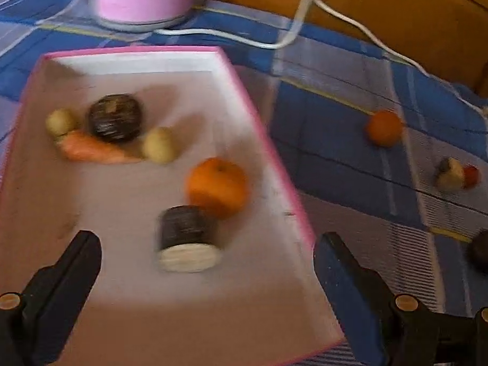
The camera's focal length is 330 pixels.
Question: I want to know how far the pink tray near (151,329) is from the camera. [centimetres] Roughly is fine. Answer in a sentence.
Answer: The z-distance from the camera to the pink tray near (151,329) is 15 centimetres.

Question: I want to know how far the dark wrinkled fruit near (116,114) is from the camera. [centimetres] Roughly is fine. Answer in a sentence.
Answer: The z-distance from the camera to the dark wrinkled fruit near (116,114) is 24 centimetres.

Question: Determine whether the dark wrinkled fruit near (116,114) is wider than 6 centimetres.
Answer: No.

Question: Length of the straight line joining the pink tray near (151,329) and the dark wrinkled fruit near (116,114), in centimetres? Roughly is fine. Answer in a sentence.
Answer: From the pink tray near (151,329) to the dark wrinkled fruit near (116,114) it is 16 centimetres.

